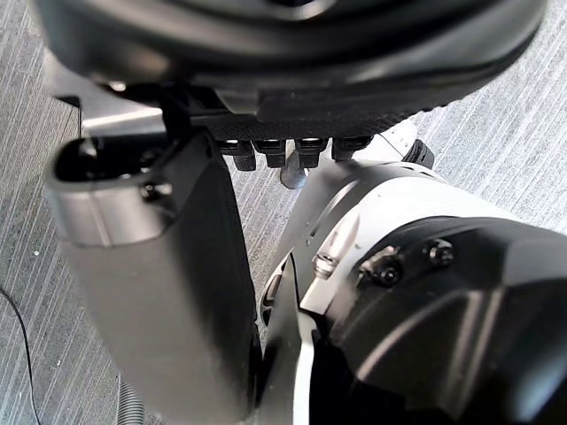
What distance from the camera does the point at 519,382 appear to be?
62mm

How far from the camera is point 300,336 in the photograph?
0.278ft

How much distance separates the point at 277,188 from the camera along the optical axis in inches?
23.11

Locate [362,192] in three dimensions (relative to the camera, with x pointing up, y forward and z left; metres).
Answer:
(0.011, 0.127, -0.035)

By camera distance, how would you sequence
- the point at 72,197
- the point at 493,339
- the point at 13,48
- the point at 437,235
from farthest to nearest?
the point at 13,48
the point at 437,235
the point at 493,339
the point at 72,197

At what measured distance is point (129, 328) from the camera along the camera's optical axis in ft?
0.170

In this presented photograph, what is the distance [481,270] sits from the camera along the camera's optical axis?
0.078m

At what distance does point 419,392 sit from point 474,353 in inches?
0.72

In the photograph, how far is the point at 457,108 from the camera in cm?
53.6

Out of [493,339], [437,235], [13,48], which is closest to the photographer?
[493,339]

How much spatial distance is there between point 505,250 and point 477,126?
591mm

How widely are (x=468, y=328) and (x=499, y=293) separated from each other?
0.012 m

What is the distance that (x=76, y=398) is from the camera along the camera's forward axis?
2.278 feet

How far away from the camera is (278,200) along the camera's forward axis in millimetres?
592

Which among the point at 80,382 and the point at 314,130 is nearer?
the point at 314,130

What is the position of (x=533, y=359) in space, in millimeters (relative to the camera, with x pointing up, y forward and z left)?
(-34, 62, -58)

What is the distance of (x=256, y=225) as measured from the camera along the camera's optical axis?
0.604m

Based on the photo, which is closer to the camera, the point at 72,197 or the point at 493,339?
the point at 72,197

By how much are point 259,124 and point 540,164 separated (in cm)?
71.0

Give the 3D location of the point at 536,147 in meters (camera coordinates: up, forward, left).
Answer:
(0.140, 0.541, -0.508)

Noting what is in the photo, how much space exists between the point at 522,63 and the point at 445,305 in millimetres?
688

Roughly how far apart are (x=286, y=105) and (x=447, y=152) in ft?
1.991

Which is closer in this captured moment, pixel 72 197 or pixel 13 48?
pixel 72 197
